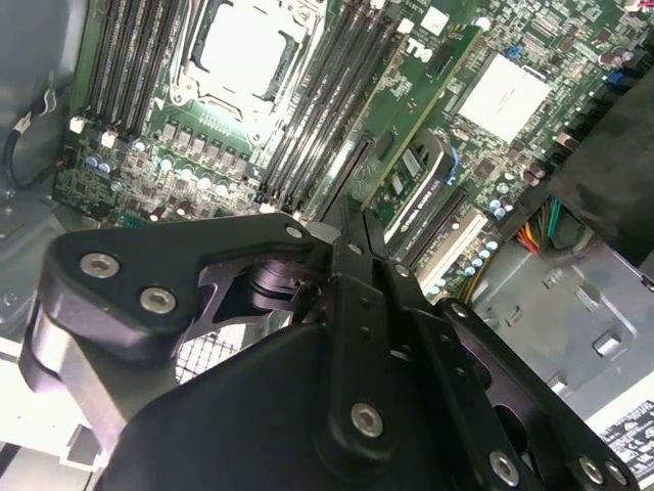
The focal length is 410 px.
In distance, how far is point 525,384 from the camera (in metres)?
0.101

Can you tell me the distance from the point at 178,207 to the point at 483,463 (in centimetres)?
28.2

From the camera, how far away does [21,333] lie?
7.98 inches

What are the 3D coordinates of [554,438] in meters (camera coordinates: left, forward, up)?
(-0.050, 0.087, -0.042)

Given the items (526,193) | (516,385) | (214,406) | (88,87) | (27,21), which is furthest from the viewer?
(526,193)

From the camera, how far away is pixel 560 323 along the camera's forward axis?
9.80 inches

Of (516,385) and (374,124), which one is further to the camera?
(374,124)

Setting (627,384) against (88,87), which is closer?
(627,384)

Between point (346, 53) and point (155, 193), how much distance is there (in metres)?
0.168

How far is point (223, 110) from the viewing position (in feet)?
0.874

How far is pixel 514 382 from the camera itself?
10.1 centimetres

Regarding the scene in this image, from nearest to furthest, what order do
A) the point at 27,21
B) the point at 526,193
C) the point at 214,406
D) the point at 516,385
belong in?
the point at 214,406 → the point at 516,385 → the point at 27,21 → the point at 526,193

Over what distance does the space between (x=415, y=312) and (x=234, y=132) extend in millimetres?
213

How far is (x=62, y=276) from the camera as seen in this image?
0.067m

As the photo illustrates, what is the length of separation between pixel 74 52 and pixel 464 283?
1.066ft

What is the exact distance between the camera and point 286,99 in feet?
0.861

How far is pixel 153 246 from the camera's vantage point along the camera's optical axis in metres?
0.083

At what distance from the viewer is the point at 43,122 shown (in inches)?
9.79

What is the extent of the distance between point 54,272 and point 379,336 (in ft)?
0.203

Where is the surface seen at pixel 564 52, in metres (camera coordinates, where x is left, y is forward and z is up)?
(-0.150, 0.250, 0.119)

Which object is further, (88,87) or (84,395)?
(88,87)

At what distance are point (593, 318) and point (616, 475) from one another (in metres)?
0.174

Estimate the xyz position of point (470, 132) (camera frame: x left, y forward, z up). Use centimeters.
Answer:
(-9.9, 27.7, 7.5)
